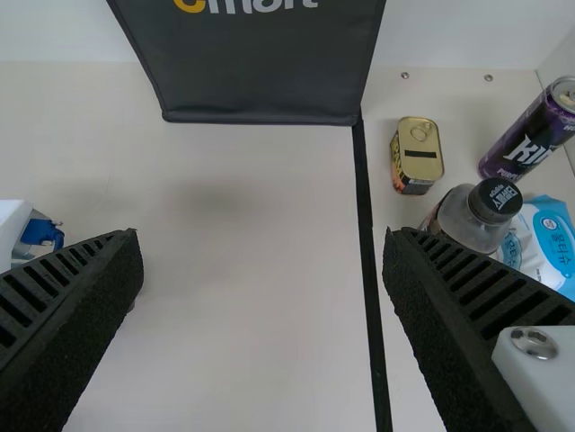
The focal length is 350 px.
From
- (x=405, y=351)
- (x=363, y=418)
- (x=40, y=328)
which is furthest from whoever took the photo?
(x=405, y=351)

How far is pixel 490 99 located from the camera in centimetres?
57.4

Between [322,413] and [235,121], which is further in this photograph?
[235,121]

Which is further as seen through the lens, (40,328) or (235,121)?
(235,121)

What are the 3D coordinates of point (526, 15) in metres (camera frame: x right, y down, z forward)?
(0.355, -0.296, 0.519)

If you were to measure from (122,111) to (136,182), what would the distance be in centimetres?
13.6

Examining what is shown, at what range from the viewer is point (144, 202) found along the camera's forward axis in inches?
19.13

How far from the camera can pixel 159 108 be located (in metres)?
0.55

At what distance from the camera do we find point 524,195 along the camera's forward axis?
49.9 centimetres

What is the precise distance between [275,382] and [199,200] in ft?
0.83

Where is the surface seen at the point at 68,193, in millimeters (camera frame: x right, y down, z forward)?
(-307, -30, 489)

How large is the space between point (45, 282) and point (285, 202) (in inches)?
16.19

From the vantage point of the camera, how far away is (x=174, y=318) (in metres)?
0.42

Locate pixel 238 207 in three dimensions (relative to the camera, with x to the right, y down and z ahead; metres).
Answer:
(-0.068, -0.011, 0.484)

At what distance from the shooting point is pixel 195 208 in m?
0.48

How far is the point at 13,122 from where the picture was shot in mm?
540

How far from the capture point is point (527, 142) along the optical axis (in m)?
0.42

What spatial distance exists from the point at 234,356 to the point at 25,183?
1.263 feet

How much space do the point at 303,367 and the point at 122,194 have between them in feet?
1.09

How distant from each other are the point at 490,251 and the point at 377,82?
1.169 feet

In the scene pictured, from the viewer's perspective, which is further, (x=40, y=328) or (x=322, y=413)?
(x=322, y=413)

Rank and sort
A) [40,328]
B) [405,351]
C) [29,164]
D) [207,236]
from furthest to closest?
1. [29,164]
2. [207,236]
3. [405,351]
4. [40,328]

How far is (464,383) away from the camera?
0.213 ft
